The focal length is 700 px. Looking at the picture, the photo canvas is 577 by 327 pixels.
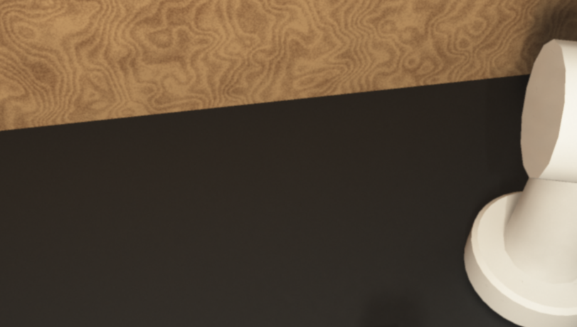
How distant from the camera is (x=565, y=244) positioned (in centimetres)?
50.2

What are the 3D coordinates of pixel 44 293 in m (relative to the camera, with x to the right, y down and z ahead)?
(-0.196, 0.104, 0.562)

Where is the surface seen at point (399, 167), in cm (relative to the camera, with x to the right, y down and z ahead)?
(10.4, 0.3, 65.7)

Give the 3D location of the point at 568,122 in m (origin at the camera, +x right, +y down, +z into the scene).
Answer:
(0.163, -0.024, 0.408)

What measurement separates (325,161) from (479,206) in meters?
0.145

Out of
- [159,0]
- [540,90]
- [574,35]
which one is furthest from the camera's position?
[574,35]

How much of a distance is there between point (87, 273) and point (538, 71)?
0.380 m

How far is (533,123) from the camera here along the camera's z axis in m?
0.466

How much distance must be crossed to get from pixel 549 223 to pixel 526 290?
68mm

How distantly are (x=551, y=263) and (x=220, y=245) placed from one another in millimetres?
264

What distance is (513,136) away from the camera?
2.251ft

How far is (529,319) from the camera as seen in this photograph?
541 mm

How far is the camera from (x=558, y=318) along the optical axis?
1.745ft

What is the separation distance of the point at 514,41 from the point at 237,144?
297 millimetres

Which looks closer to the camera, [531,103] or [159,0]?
[531,103]

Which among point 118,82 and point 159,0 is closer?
point 159,0

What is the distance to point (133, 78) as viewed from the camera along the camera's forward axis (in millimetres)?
653

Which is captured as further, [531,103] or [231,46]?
[231,46]

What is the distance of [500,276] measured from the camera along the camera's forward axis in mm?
543

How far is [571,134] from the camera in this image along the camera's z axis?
16.12 inches

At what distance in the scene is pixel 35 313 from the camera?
0.551 m

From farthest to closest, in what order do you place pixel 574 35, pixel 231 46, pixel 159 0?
pixel 574 35 > pixel 231 46 > pixel 159 0

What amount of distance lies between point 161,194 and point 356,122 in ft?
0.669
